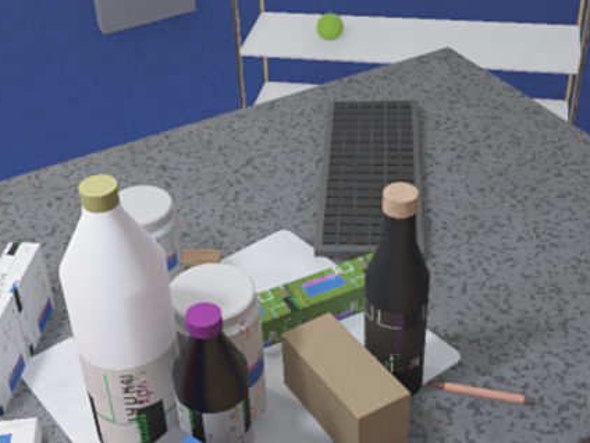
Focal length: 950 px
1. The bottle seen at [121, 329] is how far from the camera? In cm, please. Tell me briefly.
Depth: 75.9 cm.
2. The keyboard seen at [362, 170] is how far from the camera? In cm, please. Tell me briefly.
Depth: 126.3 cm.
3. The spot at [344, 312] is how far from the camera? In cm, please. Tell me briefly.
Depth: 105.0 cm.
